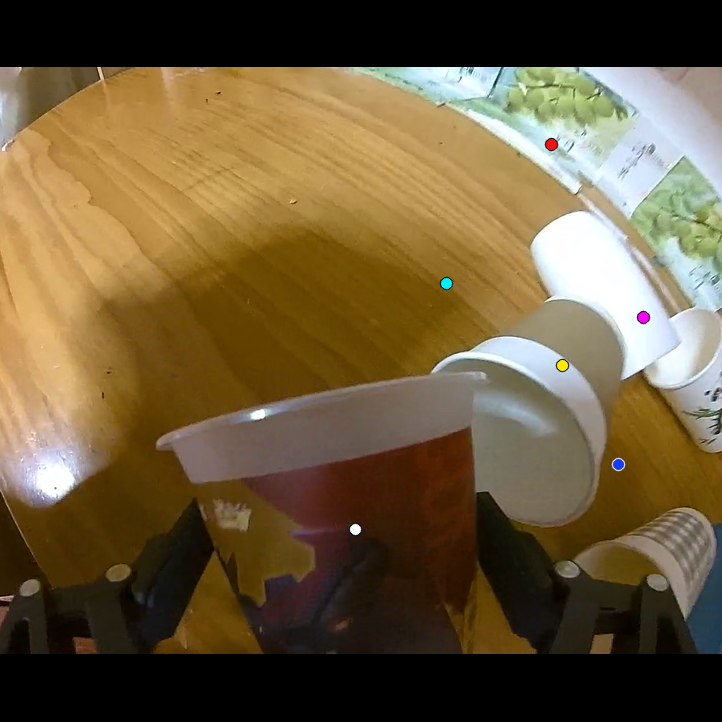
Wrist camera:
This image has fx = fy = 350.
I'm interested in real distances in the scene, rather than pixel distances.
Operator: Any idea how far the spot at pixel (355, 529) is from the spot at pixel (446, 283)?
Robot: roughly 14.8 centimetres
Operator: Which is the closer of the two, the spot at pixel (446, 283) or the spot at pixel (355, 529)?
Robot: the spot at pixel (355, 529)
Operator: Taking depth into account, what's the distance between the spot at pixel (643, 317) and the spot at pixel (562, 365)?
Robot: roughly 8.7 centimetres
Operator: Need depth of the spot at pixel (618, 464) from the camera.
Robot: roughly 15.4 centimetres
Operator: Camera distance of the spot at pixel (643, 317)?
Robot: roughly 13.0 centimetres
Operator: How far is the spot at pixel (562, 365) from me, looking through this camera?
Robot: roughly 9.5 centimetres
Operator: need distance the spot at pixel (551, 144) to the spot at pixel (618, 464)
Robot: roughly 32.9 centimetres
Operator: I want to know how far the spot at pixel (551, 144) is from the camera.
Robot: roughly 29.0 centimetres
